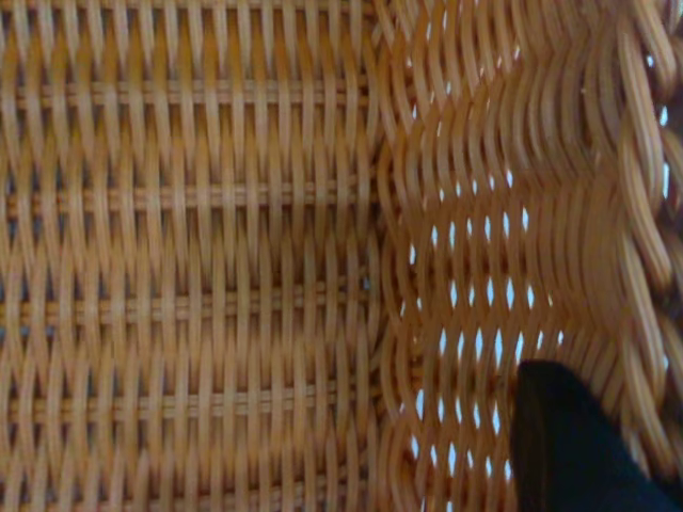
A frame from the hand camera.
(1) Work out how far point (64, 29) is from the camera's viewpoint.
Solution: It's about 0.162 m away.
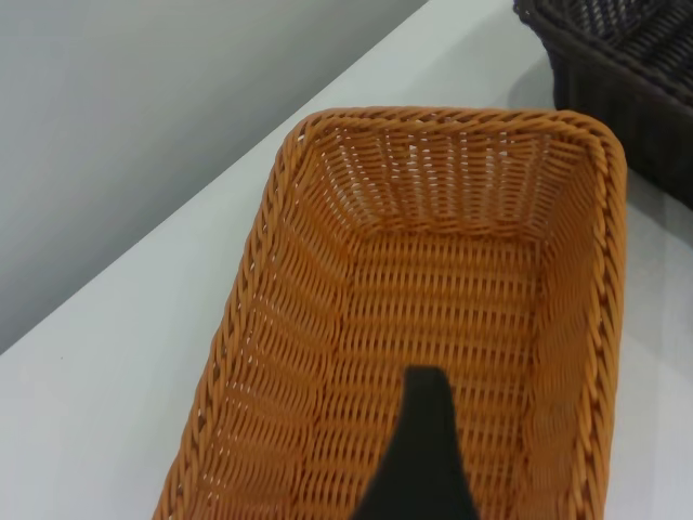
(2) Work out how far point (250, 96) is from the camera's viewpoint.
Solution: It's about 0.582 m away.
